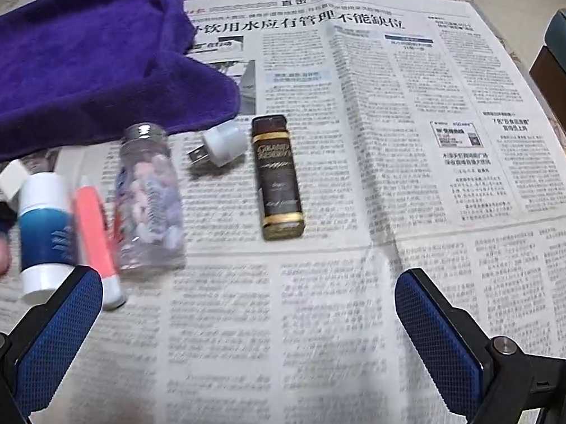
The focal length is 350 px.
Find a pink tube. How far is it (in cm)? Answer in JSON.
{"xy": [97, 237], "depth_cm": 18.1}
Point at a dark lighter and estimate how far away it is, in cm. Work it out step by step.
Position in the image: (277, 178)
Opposite edges: (256, 179), (296, 175)
Size in pixels = √((296 - 256)² + (179 - 175)²) = 40 px
True size ≈ 2.3 cm
Distance = focal length · true size / size in pixels = 350 · 2.3 / 40 = 20.1 cm
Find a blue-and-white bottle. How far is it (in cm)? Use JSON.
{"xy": [46, 232], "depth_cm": 16.2}
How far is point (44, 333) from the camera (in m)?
0.07
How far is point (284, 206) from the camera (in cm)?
18.4
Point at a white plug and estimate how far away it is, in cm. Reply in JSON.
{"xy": [223, 144], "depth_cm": 19.8}
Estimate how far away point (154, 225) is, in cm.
16.3
